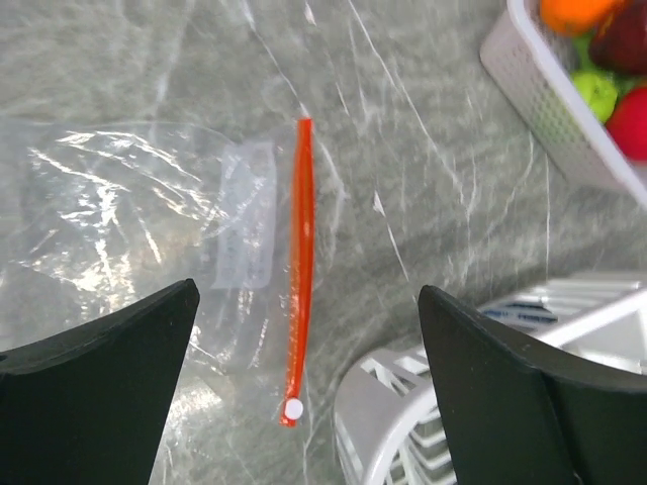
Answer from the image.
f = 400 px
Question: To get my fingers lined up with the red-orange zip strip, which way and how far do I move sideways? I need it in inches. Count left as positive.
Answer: +0.6

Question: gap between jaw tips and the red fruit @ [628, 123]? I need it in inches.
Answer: 15.9

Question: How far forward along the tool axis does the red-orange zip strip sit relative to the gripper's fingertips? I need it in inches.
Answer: 6.2

